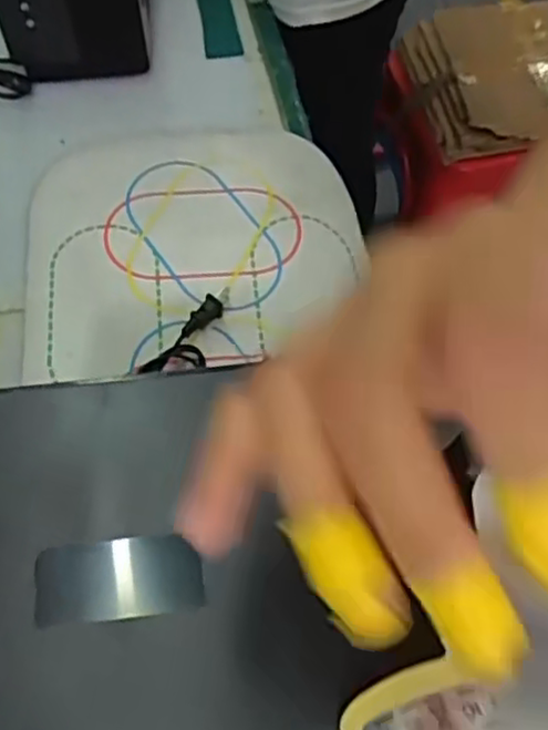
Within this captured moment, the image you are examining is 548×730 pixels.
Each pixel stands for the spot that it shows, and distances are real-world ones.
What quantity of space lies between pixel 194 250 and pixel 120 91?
0.719ft

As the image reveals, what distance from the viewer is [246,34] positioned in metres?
0.85

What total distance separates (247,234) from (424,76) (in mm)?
629

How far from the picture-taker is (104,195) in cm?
74.1

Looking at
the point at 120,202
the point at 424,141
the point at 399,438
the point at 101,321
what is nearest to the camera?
the point at 399,438

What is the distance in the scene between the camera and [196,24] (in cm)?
83.9

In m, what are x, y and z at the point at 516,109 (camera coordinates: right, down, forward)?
(0.337, -0.358, 1.097)

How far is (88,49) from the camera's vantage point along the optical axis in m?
0.77

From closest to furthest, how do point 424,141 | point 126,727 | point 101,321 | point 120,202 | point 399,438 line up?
point 399,438
point 126,727
point 101,321
point 120,202
point 424,141

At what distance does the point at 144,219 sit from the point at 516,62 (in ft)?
2.61

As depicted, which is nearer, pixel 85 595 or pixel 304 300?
pixel 85 595

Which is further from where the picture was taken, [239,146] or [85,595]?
[239,146]

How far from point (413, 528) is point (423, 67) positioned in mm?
1190

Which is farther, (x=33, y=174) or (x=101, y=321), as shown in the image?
(x=33, y=174)

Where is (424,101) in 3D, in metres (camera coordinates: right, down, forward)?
(0.222, -0.393, 1.155)

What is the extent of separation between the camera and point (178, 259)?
2.343 feet

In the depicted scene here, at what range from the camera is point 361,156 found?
1.38 metres

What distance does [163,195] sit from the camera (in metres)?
0.74

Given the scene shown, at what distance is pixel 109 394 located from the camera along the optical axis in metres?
0.27

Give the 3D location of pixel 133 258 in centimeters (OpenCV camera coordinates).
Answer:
(-13.4, -10.1, 70.9)

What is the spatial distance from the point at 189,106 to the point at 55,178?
16.9 cm

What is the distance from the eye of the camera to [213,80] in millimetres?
826

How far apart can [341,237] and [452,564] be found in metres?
0.64
